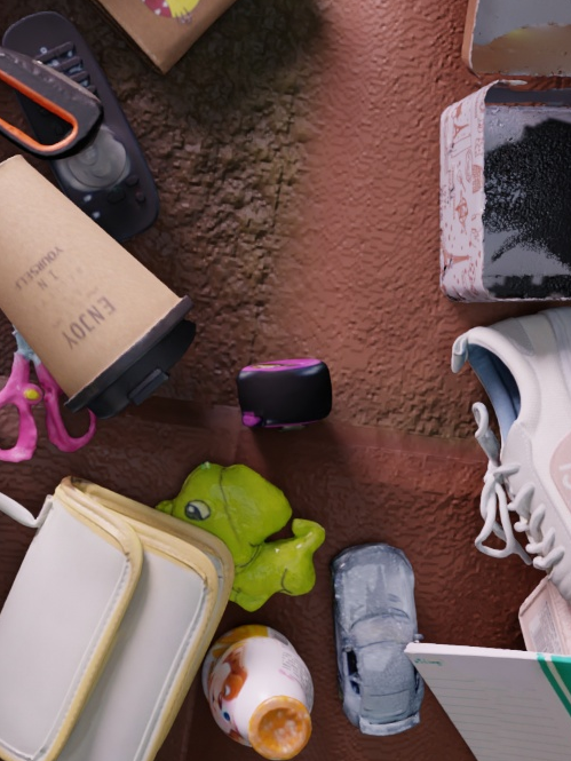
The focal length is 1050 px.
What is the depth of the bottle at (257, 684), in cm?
61.8
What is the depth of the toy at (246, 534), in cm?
64.7
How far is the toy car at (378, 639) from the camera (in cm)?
66.9
